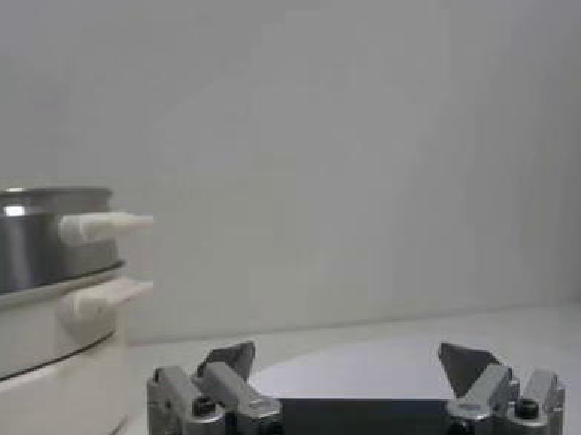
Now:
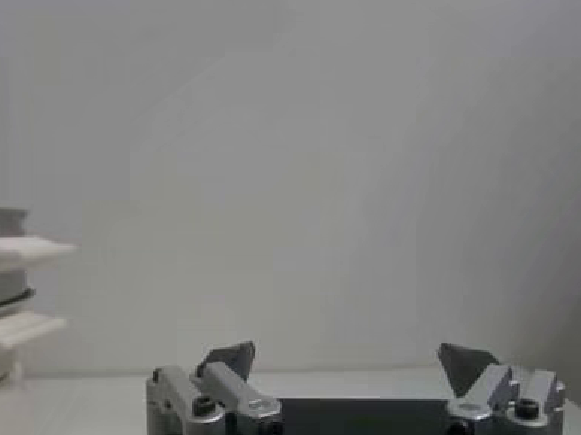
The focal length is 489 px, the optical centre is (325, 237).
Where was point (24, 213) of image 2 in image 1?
[110, 192]
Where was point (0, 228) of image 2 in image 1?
[94, 205]
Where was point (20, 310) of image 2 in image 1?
[117, 275]
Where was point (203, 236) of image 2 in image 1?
[266, 202]
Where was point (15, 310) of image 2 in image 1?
[114, 275]
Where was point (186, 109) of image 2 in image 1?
[238, 84]
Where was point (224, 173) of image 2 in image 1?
[279, 141]
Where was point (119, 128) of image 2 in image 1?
[180, 110]
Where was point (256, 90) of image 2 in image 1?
[302, 56]
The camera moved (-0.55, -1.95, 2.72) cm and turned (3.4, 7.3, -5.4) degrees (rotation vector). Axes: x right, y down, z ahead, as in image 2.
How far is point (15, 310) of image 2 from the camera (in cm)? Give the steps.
Same point in image 1: (114, 275)
Lens distortion: small
Without the rotation = (114, 275) rotated by (-3.4, -7.3, 5.4) degrees = (30, 283)
Shift in y = 283 - 310 = -27 px
Pixels from centre = 283 - 237 = 46 px
Depth = (focal length * move down - pixels from centre * move ahead) / shift = (489 * (-1.95) - 46 * 2.72) / (-27) = (-953.55 - 125.12) / (-27) = -1078.67 / (-27) = 40.0 cm
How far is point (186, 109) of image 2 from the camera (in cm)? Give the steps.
Same point in image 1: (238, 84)
Lens distortion: small
Without the rotation = (238, 84) rotated by (-3.4, -7.3, 5.4) degrees = (188, 101)
Shift in y = 101 - 109 = -8 px, too small to triangulate
Estimated depth: about 66.2 cm
